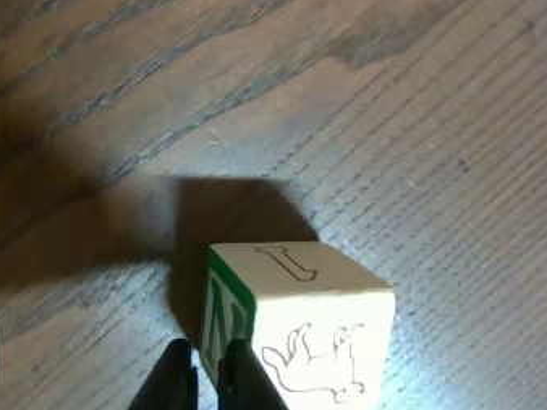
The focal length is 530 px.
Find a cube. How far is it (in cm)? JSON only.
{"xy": [298, 298], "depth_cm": 9.6}
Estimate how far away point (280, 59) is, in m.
0.115
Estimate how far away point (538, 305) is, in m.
0.157
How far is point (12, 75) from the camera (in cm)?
10.0
